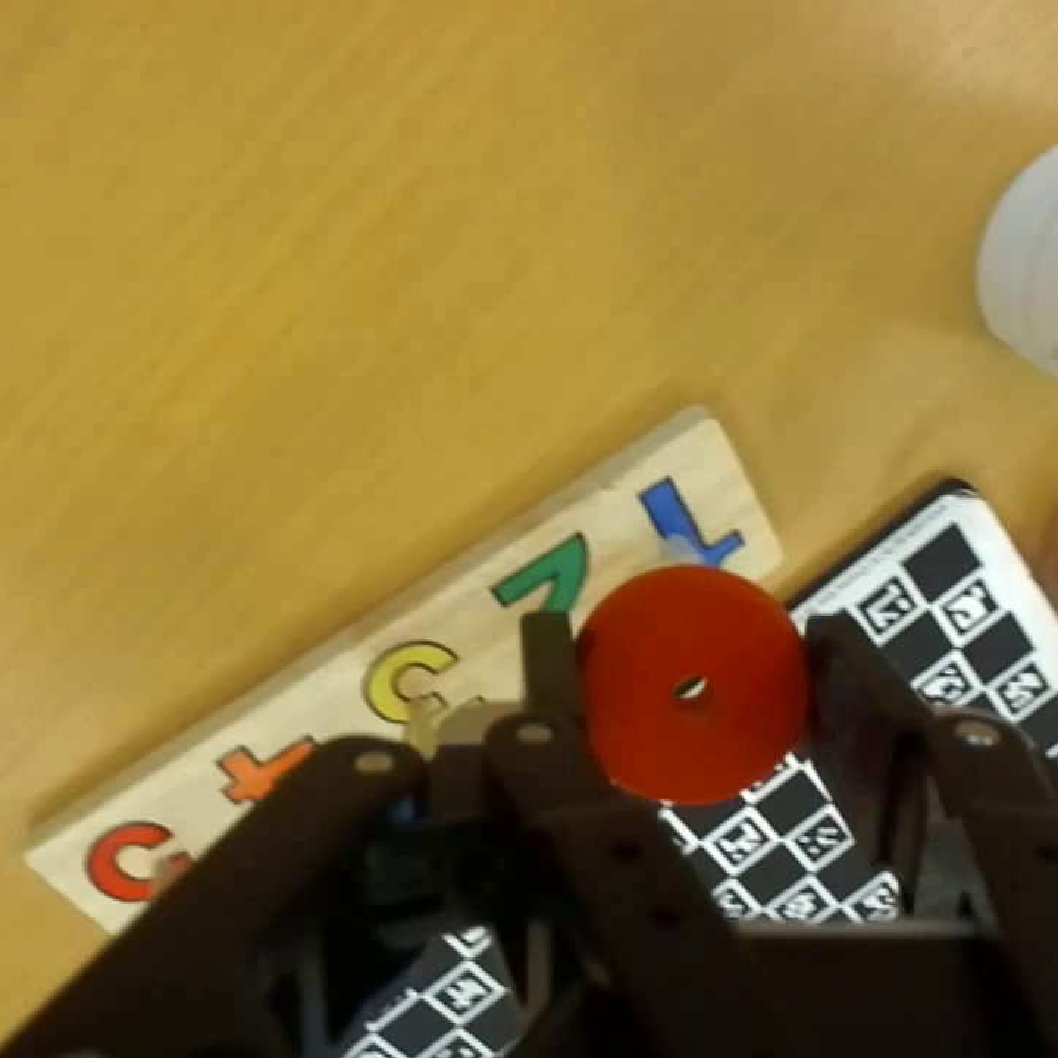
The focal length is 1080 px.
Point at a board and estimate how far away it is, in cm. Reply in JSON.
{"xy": [659, 504], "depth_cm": 28.3}
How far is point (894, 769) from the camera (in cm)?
13.3
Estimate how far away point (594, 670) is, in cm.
16.7
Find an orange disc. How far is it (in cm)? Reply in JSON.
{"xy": [691, 651], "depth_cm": 16.5}
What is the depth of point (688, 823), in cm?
33.9
